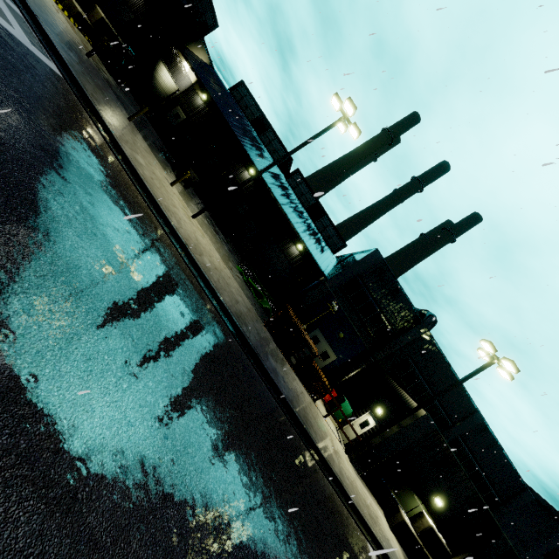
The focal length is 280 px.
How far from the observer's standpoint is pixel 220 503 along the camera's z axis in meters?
4.46

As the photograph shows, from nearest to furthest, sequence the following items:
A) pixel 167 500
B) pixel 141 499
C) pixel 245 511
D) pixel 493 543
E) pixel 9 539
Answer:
pixel 9 539 < pixel 141 499 < pixel 167 500 < pixel 245 511 < pixel 493 543

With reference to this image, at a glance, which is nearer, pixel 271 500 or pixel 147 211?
pixel 271 500

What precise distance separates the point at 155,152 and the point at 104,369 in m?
17.5

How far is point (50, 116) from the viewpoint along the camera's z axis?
7078mm

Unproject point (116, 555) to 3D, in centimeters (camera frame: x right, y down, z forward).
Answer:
(-158, 268, 271)

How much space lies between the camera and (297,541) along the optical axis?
5934 mm

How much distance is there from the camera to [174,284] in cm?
805

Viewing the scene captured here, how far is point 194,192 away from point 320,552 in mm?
23306

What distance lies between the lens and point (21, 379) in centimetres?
286

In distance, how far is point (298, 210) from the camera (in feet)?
91.7

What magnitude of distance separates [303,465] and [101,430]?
25.0ft

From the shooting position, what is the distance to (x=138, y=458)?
11.7ft

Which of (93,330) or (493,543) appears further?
(493,543)

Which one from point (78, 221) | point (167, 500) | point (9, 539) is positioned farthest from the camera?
point (78, 221)

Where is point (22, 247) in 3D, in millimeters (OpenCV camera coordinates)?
(-3543, -439, 3850)

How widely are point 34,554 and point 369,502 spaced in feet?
52.2

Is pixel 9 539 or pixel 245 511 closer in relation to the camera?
pixel 9 539

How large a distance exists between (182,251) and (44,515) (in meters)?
8.70

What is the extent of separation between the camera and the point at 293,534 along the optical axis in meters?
5.92

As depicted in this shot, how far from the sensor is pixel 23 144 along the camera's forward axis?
5.29 meters

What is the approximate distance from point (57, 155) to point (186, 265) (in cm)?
477

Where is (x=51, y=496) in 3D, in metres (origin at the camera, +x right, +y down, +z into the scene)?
(-2.05, 1.95, 2.51)
